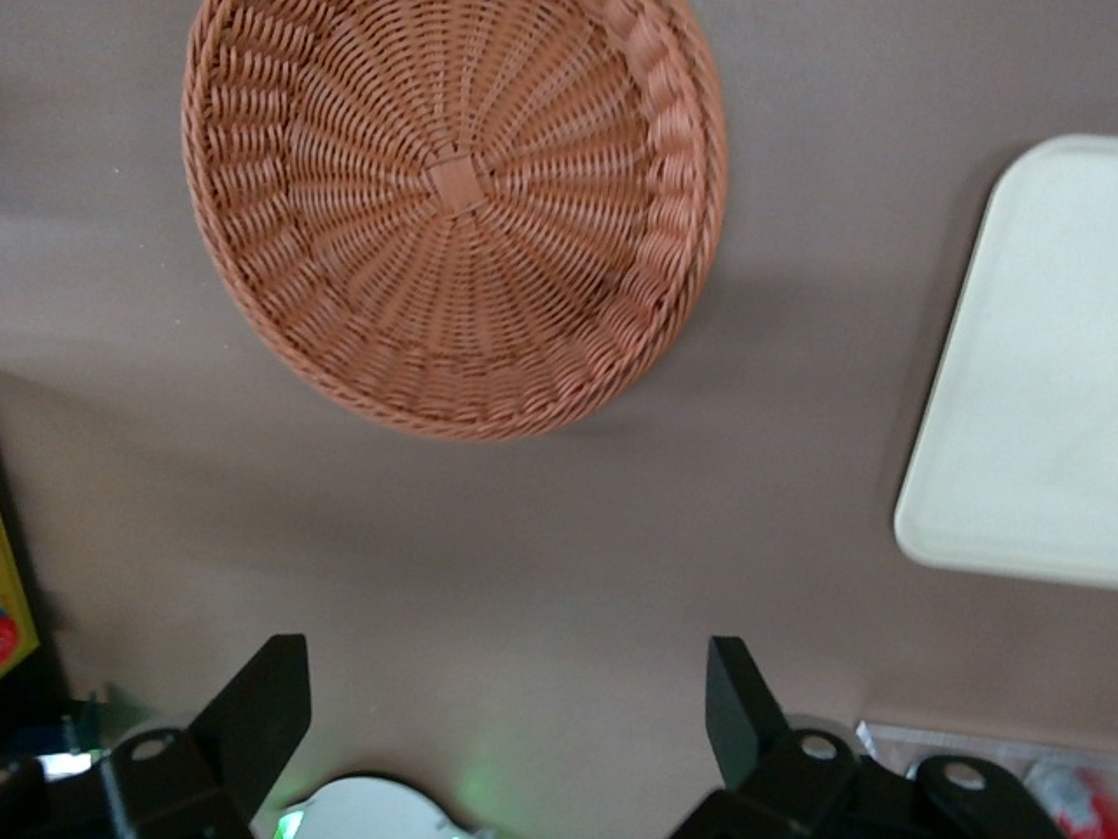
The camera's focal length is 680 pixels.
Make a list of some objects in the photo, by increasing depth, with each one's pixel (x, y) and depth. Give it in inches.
1. brown wicker basket: [455, 219]; 16.1 in
2. white plastic tray: [1014, 471]; 17.0 in

